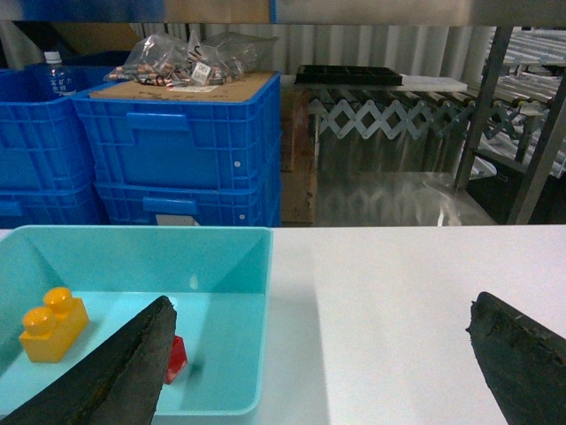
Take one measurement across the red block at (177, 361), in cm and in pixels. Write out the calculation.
Physical size ≈ 4.3 cm
Opposite edges: (173, 381), (182, 340)
Size in the image = √((182 - 173)² + (381 - 340)²) = 42 px
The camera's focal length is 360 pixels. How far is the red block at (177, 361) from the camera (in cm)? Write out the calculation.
Depth = focal length · physical size / size in the image = 360 · 4.3 / 42 = 36.9 cm
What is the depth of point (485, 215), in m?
1.245
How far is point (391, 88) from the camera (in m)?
1.565
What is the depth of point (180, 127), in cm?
58.9
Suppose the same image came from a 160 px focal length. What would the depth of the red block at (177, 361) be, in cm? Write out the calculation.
Depth = focal length · physical size / size in the image = 160 · 4.3 / 42 = 16.4 cm
